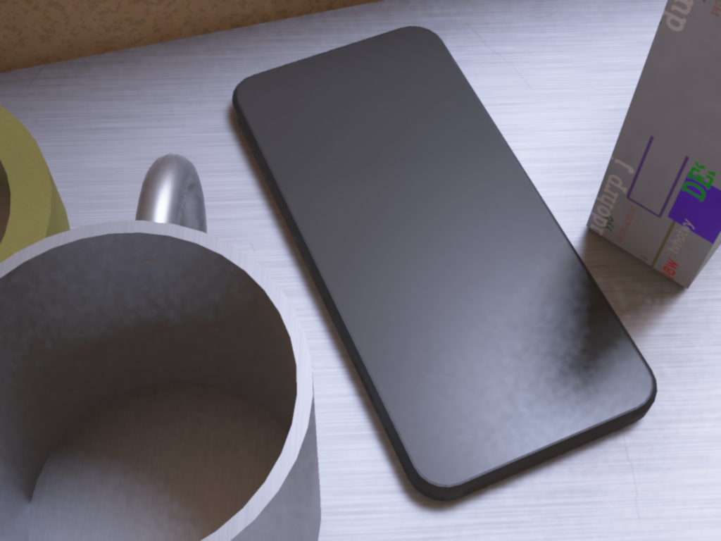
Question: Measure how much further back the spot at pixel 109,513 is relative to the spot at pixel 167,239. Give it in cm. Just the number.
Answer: 4.4

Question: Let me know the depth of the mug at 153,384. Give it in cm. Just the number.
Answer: 27.9

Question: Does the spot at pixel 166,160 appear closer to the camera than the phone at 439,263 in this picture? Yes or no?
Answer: yes

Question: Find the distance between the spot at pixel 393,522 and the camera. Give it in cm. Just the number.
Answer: 26.5

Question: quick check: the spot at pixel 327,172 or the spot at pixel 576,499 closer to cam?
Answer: spot at pixel 576,499

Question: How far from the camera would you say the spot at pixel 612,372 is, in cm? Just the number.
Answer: 27.8

